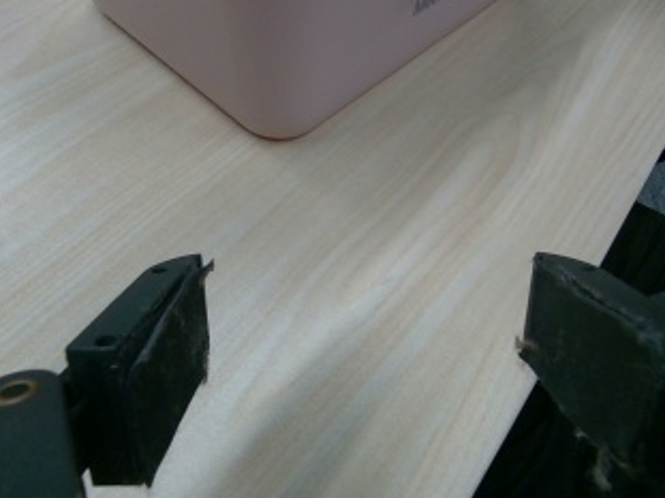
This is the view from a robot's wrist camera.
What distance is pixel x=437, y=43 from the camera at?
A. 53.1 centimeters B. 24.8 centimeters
B. 24.8 centimeters
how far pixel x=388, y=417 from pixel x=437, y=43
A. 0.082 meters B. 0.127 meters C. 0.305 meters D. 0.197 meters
D. 0.197 meters
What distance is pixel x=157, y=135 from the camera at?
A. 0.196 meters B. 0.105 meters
A. 0.196 meters
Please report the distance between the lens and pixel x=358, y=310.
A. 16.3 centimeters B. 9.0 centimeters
A. 16.3 centimeters
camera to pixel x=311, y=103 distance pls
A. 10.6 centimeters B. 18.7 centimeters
B. 18.7 centimeters
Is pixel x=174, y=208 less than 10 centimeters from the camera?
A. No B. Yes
A. No
